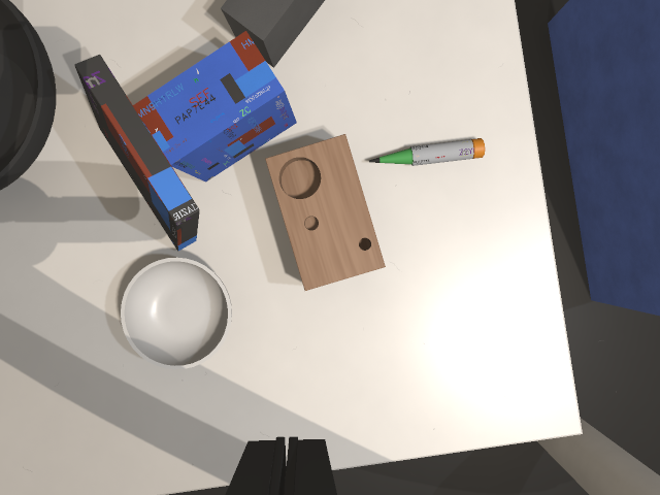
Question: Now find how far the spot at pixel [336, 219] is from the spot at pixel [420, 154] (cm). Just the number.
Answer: 9.1

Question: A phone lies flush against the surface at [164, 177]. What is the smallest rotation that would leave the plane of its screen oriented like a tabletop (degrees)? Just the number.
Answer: 21

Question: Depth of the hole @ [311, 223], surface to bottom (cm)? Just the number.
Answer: 0.8

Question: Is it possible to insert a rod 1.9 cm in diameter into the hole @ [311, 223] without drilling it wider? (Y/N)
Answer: N

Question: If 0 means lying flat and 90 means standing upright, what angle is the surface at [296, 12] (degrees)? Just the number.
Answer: 90

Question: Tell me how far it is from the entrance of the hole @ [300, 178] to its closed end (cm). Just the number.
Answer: 1.4

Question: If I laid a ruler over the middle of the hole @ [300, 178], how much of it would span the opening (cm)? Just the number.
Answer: 3.2

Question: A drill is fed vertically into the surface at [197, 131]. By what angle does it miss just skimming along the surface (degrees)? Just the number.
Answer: 90

